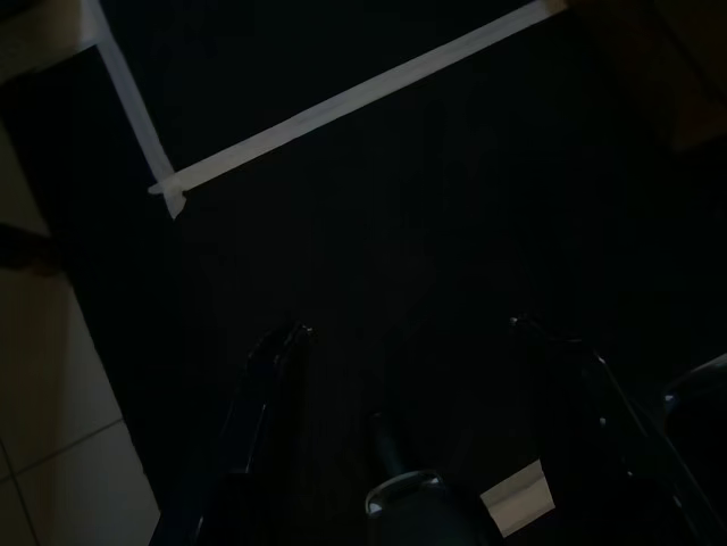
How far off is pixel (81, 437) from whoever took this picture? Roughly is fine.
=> In this image, the depth of pixel (81, 437) is roughly 63 centimetres.
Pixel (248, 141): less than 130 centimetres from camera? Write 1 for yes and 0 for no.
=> 1
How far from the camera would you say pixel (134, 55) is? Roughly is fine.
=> From the lens, pixel (134, 55) is about 74 centimetres away.
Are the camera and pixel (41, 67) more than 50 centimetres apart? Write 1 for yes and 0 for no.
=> 1
